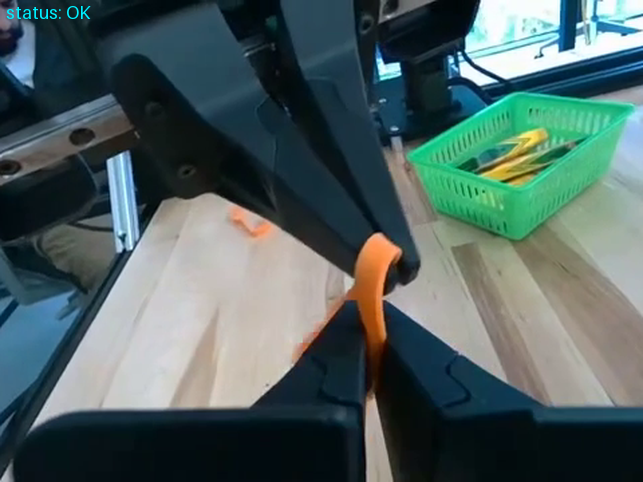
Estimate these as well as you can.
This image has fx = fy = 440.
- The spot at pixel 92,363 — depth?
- 13.5 inches
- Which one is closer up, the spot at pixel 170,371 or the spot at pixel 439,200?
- the spot at pixel 170,371
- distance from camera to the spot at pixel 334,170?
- 4.3 inches
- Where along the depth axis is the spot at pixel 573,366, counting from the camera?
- 9.3 inches
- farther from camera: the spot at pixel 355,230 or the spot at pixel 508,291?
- the spot at pixel 508,291
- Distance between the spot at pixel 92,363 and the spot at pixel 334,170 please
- 12.5 inches
